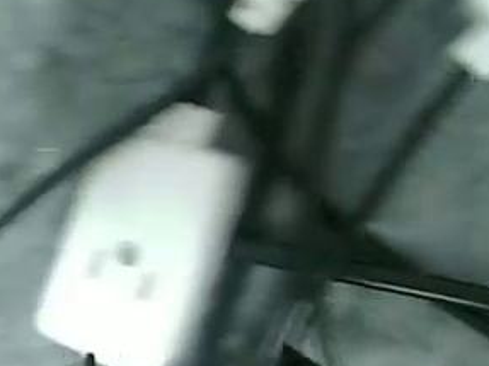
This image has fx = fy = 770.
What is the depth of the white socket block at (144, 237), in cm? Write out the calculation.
True span ~ 5.7 cm
Edge pixels: (102, 359), (192, 105)
Apparent span = sqrt((192 - 102)**2 + (359 - 105)**2) = 269 px
Distance from the camera = focal length * true span / apparent span = 770 * 5.7 / 269 = 16.3 cm
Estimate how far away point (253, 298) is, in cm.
17.9
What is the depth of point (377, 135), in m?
0.167
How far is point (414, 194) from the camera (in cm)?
16.8
